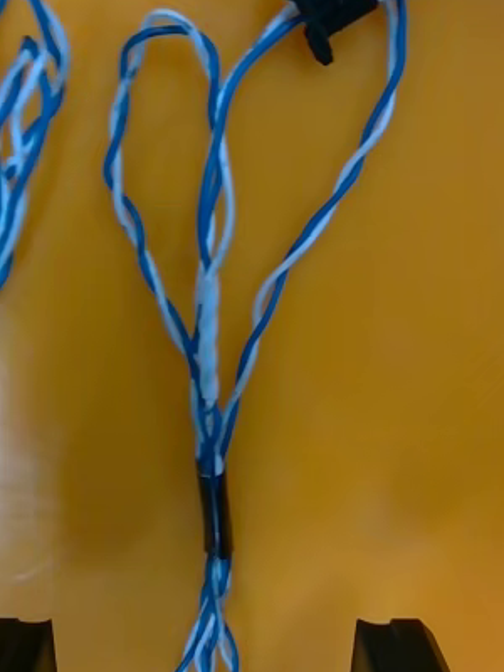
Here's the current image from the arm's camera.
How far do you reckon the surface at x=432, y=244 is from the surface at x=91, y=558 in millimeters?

81

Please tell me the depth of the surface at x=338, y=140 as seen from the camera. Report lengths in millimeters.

97

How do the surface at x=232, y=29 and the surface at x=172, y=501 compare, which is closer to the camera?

surface at x=232, y=29

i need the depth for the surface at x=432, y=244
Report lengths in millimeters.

106

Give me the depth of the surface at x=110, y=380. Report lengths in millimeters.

107

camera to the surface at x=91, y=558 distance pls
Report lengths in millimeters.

120

